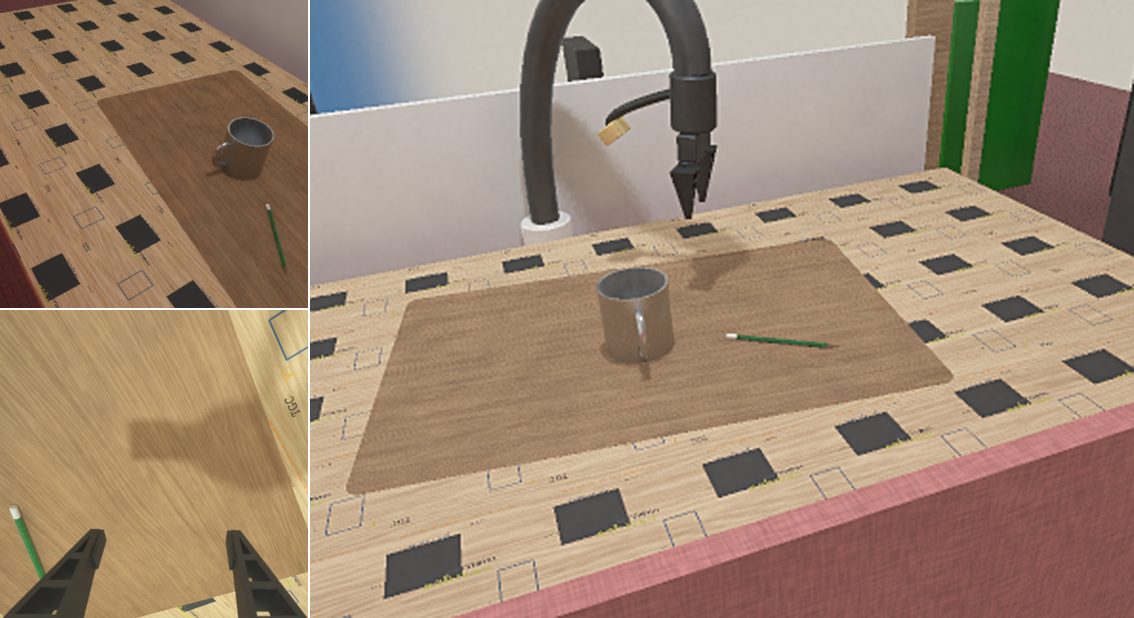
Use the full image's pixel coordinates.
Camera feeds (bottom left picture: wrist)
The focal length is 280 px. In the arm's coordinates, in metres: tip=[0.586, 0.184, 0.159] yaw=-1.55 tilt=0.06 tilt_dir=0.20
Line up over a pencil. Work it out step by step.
Pencil: pixel (26, 539)
Where the gripper would land: (175, 435)
Error right in the picture ~ -0.166 m
Error up in the picture ~ -0.127 m
Picture right, in the arm's axes = (cos(yaw), sin(yaw)) = (cos(-1.55), sin(-1.55)) = (0.021, -1.000)
Picture up, in the arm's axes = (-sin(yaw), cos(yaw)) = (1.000, 0.021)
Move = error right * picture right + error up * picture up = -0.166 * (0.021, -1.000) + (-0.127) * (1.000, 0.021) = (-0.130, 0.163) m
New position = tip + move = (0.586, 0.184) + (-0.130, 0.163) = (0.456, 0.347) m
Distance to move = sqrt((-0.130)**2 + 0.163**2) = 0.208 m
Lined up already (within 0.02 m)? 0.208 >= 0.02, so no
